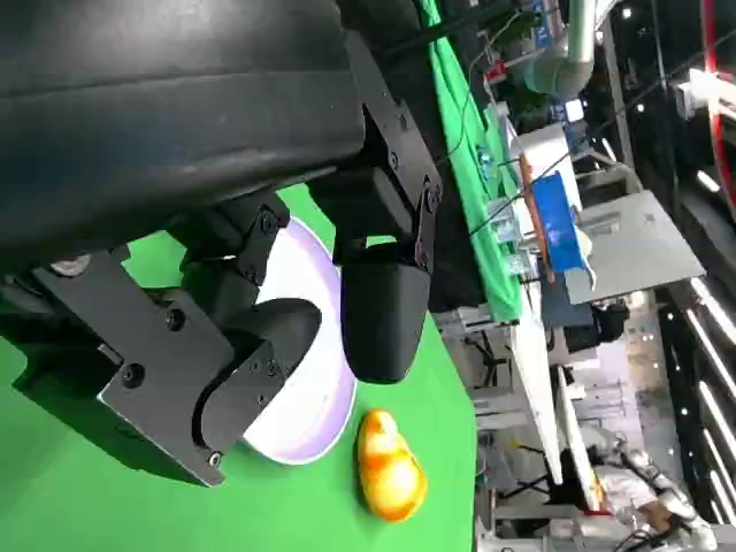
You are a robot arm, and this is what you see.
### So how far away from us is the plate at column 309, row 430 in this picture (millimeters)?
About 371 millimeters.

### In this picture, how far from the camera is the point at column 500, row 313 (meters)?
It's about 1.042 meters away.

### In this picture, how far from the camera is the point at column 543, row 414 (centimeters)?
It's roughly 142.9 centimeters from the lens.

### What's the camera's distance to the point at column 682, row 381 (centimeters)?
383.2 centimeters or so.

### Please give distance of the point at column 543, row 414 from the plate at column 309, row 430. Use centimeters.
Around 124.9 centimeters, point to point.

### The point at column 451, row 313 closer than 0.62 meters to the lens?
no

